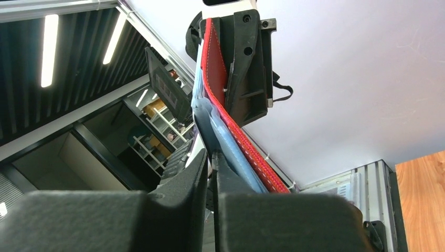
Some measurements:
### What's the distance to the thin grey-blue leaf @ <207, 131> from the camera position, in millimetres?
141 mm.

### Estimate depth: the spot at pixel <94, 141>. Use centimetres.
382.3 cm.

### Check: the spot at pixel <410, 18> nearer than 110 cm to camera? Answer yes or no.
Yes.

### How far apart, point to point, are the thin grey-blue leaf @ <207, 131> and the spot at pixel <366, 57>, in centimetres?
54.0 cm.

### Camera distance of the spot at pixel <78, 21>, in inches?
94.9 in.

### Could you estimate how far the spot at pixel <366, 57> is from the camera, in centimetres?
52.1 cm.

